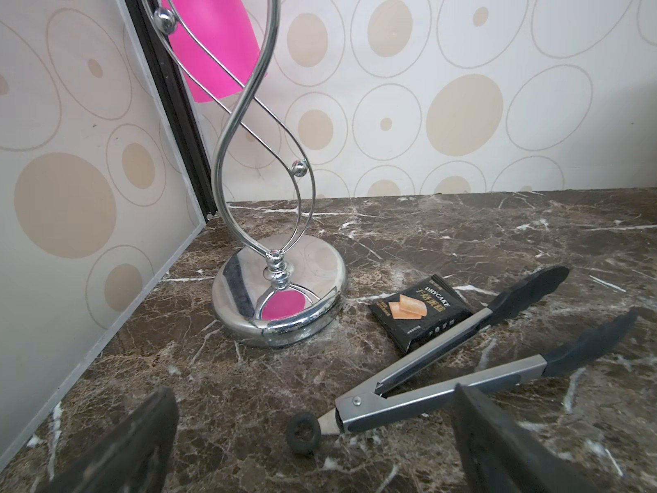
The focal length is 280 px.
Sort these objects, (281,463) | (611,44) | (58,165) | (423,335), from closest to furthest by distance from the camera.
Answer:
(281,463) < (423,335) < (58,165) < (611,44)

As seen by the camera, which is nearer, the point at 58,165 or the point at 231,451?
the point at 231,451

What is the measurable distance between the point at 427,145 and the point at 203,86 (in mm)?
333

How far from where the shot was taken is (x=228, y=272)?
0.29 meters

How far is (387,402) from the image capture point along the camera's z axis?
183 mm

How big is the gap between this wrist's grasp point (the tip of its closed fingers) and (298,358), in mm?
143

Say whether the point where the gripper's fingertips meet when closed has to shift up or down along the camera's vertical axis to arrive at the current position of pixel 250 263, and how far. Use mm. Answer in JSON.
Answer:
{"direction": "up", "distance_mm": 33}

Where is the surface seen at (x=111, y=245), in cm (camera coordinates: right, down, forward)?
(-26.9, -0.1, 32.7)

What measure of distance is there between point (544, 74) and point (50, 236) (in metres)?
0.62

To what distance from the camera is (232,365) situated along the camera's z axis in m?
0.23

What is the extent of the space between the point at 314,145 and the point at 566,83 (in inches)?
13.96

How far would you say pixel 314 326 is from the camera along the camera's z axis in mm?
247

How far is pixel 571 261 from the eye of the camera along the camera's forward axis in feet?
0.99

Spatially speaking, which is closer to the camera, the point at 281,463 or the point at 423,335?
the point at 281,463

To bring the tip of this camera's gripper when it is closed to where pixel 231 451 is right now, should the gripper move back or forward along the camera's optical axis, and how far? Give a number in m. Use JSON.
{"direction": "forward", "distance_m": 0.086}

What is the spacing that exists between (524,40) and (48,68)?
1.800ft

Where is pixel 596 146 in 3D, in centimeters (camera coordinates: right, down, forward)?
(39.0, -13.7, 42.6)

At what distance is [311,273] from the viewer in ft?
0.94

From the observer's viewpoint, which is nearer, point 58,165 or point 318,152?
point 58,165

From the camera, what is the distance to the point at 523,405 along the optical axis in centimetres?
19.4

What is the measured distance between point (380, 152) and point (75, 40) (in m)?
0.41

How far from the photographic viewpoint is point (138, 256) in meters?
0.37

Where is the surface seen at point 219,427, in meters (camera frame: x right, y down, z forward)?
(-0.079, 0.121, 0.194)

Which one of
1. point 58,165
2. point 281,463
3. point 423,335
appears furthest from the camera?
point 58,165

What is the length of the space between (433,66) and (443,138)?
95 mm

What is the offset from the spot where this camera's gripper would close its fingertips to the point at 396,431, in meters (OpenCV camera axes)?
(0.049, 0.064, 0.090)

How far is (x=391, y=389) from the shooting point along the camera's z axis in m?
0.20
